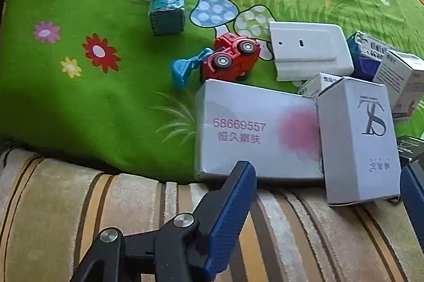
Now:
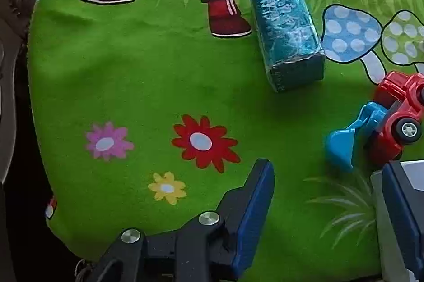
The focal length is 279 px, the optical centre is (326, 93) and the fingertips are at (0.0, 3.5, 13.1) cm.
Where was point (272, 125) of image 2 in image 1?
[145, 55]
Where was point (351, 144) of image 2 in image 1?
[184, 68]
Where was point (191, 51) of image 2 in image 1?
[110, 0]
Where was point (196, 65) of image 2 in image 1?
[110, 9]
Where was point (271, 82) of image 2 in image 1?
[150, 26]
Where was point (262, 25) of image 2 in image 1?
out of view
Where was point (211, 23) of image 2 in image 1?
out of view
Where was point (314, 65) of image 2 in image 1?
[177, 18]
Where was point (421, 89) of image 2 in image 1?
[241, 42]
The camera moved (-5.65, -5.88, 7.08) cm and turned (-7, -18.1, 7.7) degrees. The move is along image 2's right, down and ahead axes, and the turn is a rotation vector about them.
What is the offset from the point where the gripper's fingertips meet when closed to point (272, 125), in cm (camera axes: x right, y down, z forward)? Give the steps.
In image 1: (145, 55)
Lens distortion: large, but it has little effect on this depth
Corrected for the turn = (145, 55) rotated by (7, 18.1, -7.7) degrees = (245, 43)
Parallax in y = 43 - 125 = -82 px
Pixels from centre = 43 - 93 = -50 px
Depth = (focal length × move down - pixels from centre × move ahead) / parallax = (279 × (-5.88) - (-50) × 7.08) / (-82) = (-1640.52 - (-354)) / (-82) = -1286.52 / (-82) = 15.7 cm
Right of the camera = (x - centre x) × depth / focal length = (272 - 326) × 15.7 / 279 = -3.0 cm
Down from the camera = (y - centre y) × depth / focal length = (125 - 93) × 15.7 / 279 = 1.8 cm
Offset = (right, down, depth) - fingertips = (-3.0, 1.8, 15.7) - (0.0, 3.5, 13.1) = (-3.0, -1.7, 2.6) cm
Would closing now pinch that exact spot? no
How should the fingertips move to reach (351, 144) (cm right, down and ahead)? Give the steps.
In image 1: (184, 68)
Lens distortion: large, but it has little effect on this depth
Corrected for the turn = (184, 68) rotated by (7, 18.1, -7.7) degrees = (277, 49)
Parallax in y = 49 - 144 = -95 px
Pixels from centre = 49 - 93 = -44 px
Depth = (focal length × move down - pixels from centre × move ahead) / parallax = (279 × (-5.88) - (-44) × 7.08) / (-95) = (-1640.52 - (-311.52)) / (-95) = -1329 / (-95) = 14.0 cm
Right of the camera = (x - centre x) × depth / focal length = (351 - 326) × 14.0 / 279 = 1.3 cm
Down from the camera = (y - centre y) × depth / focal length = (144 - 93) × 14.0 / 279 = 2.6 cm
Offset = (right, down, depth) - fingertips = (1.3, 2.6, 14.0) - (0.0, 3.5, 13.1) = (1.3, -0.9, 0.9) cm
Would closing now pinch that exact spot? maybe
